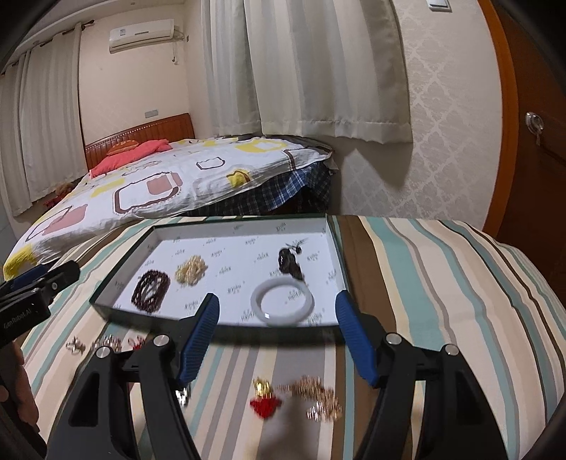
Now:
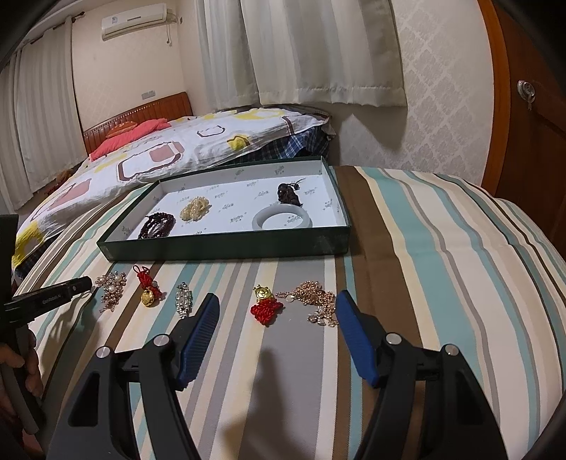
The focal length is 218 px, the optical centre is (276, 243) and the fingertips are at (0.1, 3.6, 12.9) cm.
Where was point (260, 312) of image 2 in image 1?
[260, 406]
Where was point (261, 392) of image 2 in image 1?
out of view
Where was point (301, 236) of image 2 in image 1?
[303, 332]
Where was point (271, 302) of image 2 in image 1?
[270, 398]
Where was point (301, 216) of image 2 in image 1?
[303, 293]
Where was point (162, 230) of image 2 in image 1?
[156, 294]
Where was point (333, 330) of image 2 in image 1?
[329, 425]
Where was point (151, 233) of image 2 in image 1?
[145, 294]
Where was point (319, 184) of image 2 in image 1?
[322, 248]
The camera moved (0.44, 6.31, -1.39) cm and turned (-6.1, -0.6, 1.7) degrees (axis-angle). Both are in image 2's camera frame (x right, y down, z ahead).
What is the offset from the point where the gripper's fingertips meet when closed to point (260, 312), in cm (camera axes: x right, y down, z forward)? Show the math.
Same point in image 1: (260, 406)
Lens distortion: too large to triangulate
Estimated depth ~ 16.5 cm
Right of the camera ~ -1.2 cm
Down from the camera ~ 5.5 cm
Offset = (right, down, depth) - fingertips = (-1.2, 5.5, 16.5) - (0.1, 3.6, 12.9) = (-1.3, 1.9, 3.6) cm
Is that point where the fingertips would close? no
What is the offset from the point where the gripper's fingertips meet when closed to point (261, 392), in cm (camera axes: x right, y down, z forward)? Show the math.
Same point in image 1: out of view, so can't triangulate
Estimated depth ~ 11.9 cm
Right of the camera ~ -1.0 cm
Down from the camera ~ 9.9 cm
Offset = (right, down, depth) - fingertips = (-1.0, 9.9, 11.9) - (0.1, 3.6, 12.9) = (-1.1, 6.3, -1.0) cm
Is that point where the fingertips would close? no
